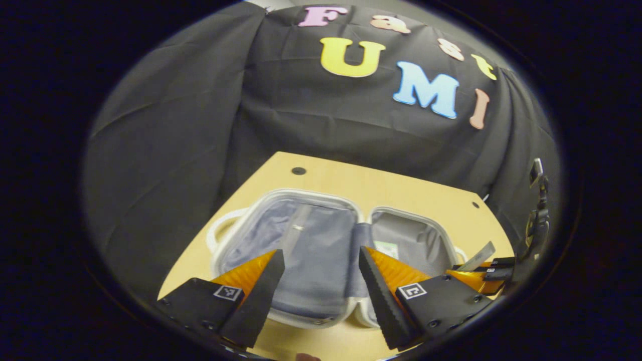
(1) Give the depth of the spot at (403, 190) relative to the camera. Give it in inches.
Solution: 25.2
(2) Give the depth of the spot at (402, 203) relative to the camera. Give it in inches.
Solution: 22.0
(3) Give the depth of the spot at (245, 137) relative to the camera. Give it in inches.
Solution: 41.2
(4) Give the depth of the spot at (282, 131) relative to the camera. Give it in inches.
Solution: 38.5
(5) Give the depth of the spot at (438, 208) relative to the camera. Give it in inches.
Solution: 21.7
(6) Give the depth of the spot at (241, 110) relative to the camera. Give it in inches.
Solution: 37.4
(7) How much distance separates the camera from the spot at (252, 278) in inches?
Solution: 3.4
